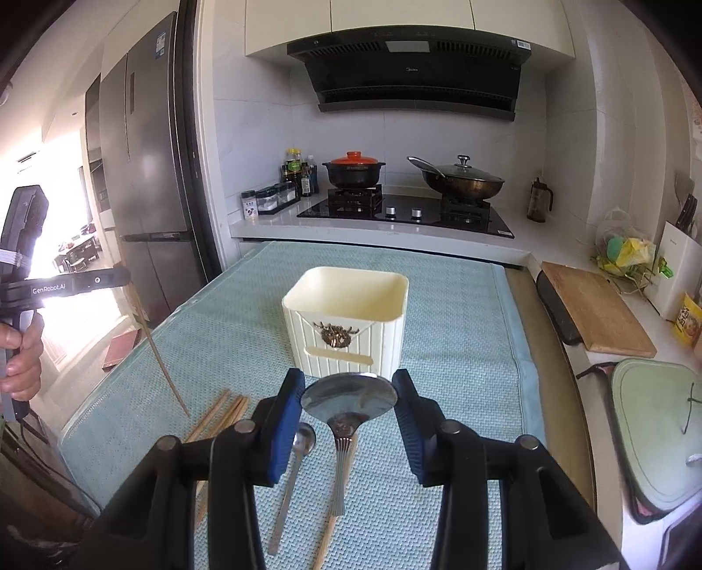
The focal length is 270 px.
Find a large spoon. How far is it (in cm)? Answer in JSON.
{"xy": [345, 400], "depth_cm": 10.3}
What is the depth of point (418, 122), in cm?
100.6
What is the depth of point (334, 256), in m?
0.77
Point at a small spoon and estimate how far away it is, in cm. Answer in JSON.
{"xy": [306, 438], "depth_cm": 29.9}
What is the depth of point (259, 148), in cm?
98.7
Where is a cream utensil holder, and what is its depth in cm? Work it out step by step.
Position in the image: (362, 327)
Edge pixels: (285, 319), (403, 327)
Size in pixels = sqrt((403 - 285)^2 + (327 - 319)^2) = 118 px
Actual size: about 15.4 cm
Depth = focal length * actual size / size in pixels = 270 * 15.4 / 118 = 35.2 cm
